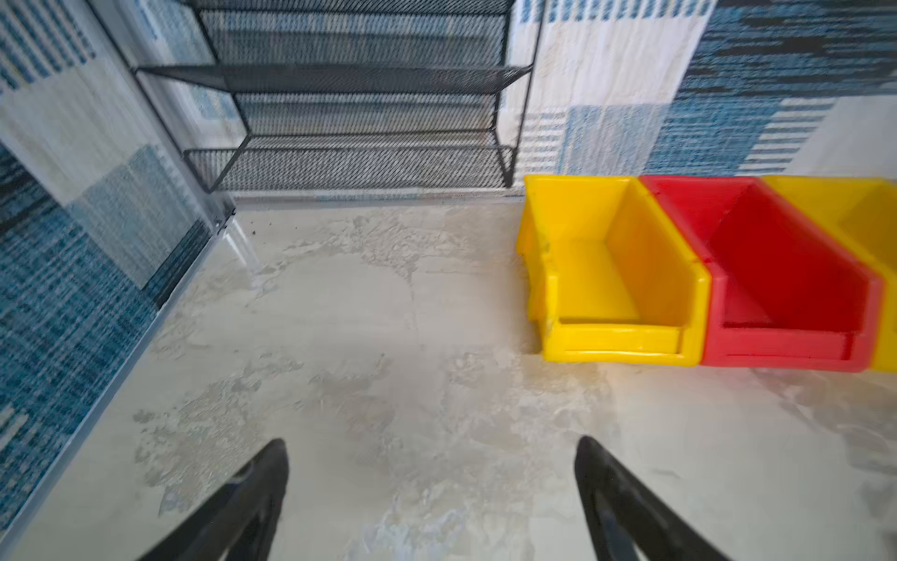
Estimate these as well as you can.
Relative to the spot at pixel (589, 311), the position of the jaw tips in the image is lower.
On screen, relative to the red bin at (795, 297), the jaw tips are lower.
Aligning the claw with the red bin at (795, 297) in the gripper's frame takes 322 mm right and 55 mm down.
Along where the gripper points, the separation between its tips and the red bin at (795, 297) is 170 mm.
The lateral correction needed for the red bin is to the right.
